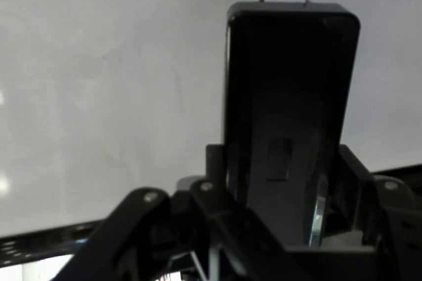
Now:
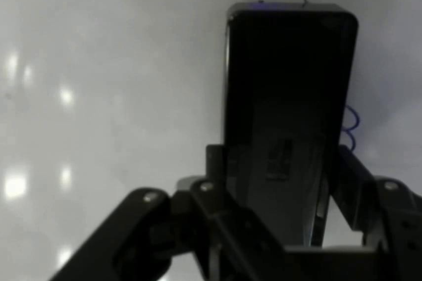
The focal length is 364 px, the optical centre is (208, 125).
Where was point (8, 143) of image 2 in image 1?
[97, 91]
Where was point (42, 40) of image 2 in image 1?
[127, 13]
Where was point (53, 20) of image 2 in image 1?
out of view
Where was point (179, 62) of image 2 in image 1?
[217, 25]
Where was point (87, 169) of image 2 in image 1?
[152, 108]
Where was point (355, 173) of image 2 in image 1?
on the gripper
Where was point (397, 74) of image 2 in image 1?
hidden
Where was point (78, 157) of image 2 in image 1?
[146, 99]
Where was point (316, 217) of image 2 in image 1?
moved
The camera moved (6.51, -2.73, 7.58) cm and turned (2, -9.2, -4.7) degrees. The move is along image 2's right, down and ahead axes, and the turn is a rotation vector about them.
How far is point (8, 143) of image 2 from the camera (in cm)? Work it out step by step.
Match in image 1: (97, 91)
Lens distortion: small
Without the rotation = (97, 91) rotated by (-2, 9.2, 4.7) degrees = (161, 98)
Shift in x = 161 − 8 = 153 px
Pixels from centre = 161 − 208 = -47 px
Depth = (focal length × move right − pixels from centre × move ahead) / shift = (364 × 6.51 − (-47) × 7.58) / 153 = (2369.64 − (-356.26)) / 153 = 2725.9 / 153 = 17.8 cm
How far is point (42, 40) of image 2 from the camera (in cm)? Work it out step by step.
Match in image 1: (127, 13)
Lens distortion: small
Without the rotation = (127, 13) rotated by (-2, 9.2, 4.7) degrees = (196, 25)
Shift in x = 196 − 42 = 154 px
Pixels from centre = 196 − 208 = -12 px
Depth = (focal length × move right − pixels from centre × move ahead) / shift = (364 × 6.51 − (-12) × 7.58) / 154 = (2369.64 − (-90.96)) / 154 = 2460.6 / 154 = 16.0 cm
